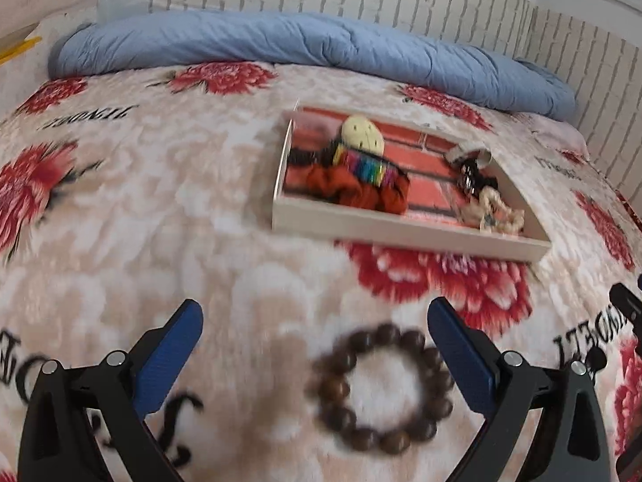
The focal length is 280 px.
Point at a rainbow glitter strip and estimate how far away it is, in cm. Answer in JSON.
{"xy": [371, 170], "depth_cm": 23.0}
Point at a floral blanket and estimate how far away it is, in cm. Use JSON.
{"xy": [119, 197], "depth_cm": 23.1}
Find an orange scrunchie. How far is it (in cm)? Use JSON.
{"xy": [332, 182], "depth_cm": 22.6}
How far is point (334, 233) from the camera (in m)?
0.230
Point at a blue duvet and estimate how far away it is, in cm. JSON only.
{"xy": [166, 38], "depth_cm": 54.4}
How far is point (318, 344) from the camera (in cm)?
17.1
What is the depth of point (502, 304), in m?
0.211
